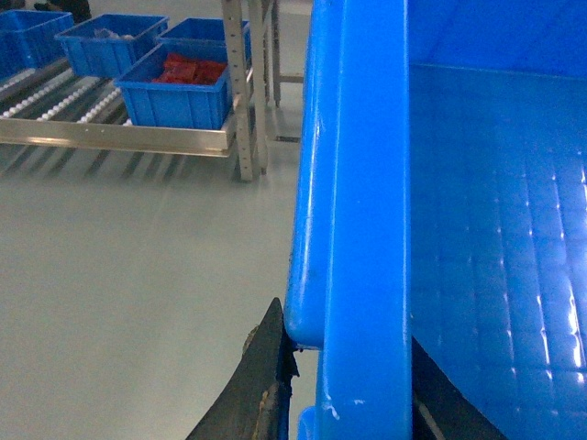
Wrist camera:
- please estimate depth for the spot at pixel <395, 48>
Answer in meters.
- 0.077m
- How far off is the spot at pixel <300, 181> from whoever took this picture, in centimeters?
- 7.6cm
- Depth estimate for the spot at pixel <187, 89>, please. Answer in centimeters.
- 122.1cm
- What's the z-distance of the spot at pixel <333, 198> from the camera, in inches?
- 2.8in
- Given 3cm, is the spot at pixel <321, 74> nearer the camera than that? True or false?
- false
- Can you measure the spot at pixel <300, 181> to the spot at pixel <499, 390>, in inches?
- 8.0in
